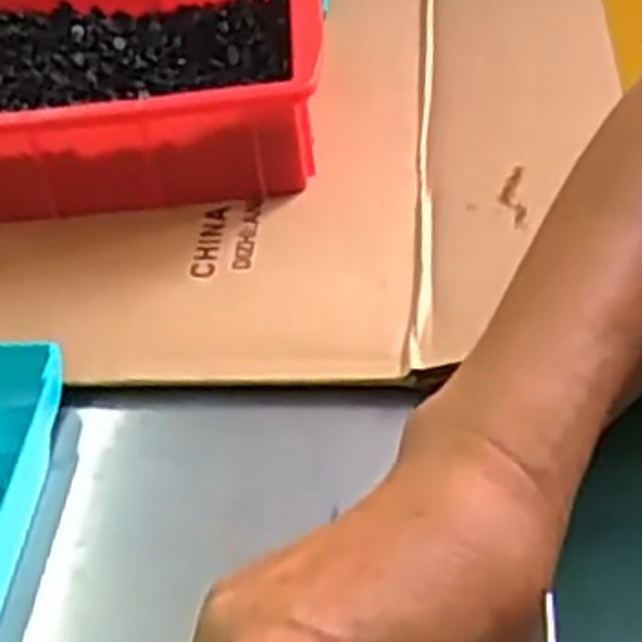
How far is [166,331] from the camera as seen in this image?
45.7 cm

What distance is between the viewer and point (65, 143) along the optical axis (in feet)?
1.575

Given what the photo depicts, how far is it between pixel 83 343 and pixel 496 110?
0.212 metres

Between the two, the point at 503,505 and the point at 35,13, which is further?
the point at 35,13

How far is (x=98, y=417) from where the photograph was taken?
0.446m

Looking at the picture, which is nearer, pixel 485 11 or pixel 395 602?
pixel 395 602

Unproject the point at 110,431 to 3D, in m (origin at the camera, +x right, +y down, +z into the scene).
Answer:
(-0.078, 0.041, 0.435)

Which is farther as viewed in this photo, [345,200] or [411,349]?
[345,200]

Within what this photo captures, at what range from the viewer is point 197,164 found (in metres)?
0.495

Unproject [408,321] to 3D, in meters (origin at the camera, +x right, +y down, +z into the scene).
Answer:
(0.034, 0.000, 0.449)

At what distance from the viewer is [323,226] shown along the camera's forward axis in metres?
0.492

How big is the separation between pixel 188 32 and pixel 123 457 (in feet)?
0.748

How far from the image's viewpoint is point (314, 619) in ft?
0.871

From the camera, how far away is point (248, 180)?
50.4 centimetres

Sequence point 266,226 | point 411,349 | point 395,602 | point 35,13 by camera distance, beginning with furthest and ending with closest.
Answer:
1. point 35,13
2. point 266,226
3. point 411,349
4. point 395,602

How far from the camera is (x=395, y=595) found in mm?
269

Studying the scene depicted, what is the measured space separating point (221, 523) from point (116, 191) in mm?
169

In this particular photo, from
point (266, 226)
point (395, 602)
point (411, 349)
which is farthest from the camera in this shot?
point (266, 226)

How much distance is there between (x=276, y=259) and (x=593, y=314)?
0.615 ft

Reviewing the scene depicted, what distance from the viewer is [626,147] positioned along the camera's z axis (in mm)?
355

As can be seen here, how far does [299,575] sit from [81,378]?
191mm

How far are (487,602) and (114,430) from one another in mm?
200

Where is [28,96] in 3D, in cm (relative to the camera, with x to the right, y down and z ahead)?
(-13.5, -10.4, 52.0)
